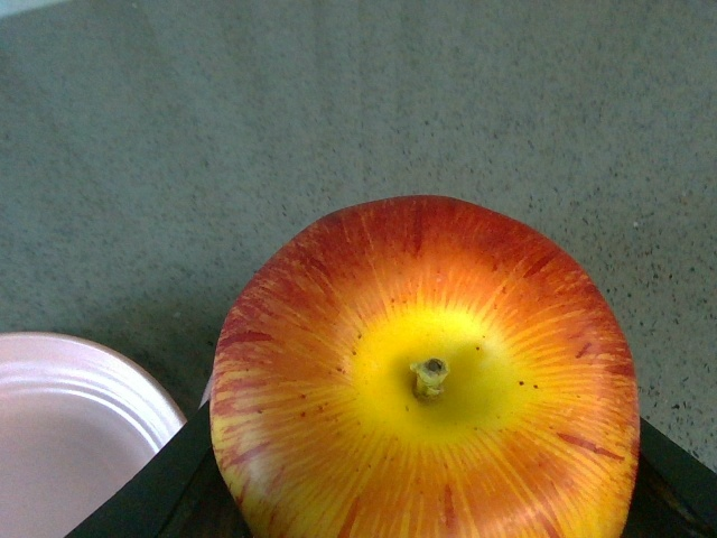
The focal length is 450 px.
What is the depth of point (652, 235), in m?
0.252
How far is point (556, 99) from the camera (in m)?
0.312
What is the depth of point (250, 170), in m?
0.285
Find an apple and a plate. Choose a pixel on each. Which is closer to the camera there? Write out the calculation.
Apple: at (424, 370), depth ≈ 6.5 cm
Plate: at (85, 417), depth ≈ 19.9 cm
Comparison: 6.5 < 19.9
Closer: apple
